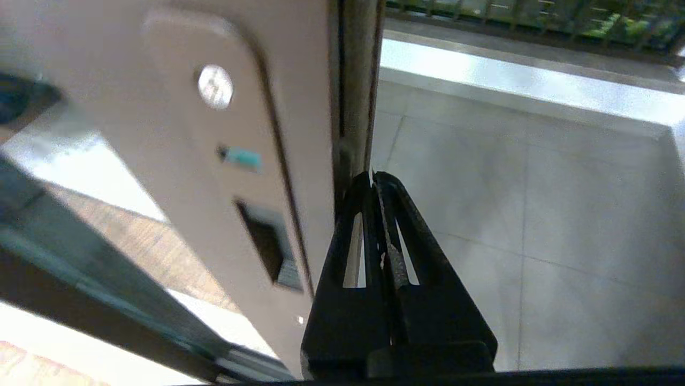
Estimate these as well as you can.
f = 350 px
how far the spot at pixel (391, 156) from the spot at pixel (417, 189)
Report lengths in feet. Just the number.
0.7
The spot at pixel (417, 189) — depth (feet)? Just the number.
4.8
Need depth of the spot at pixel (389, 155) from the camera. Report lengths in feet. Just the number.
5.1
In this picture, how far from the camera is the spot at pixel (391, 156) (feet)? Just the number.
5.1
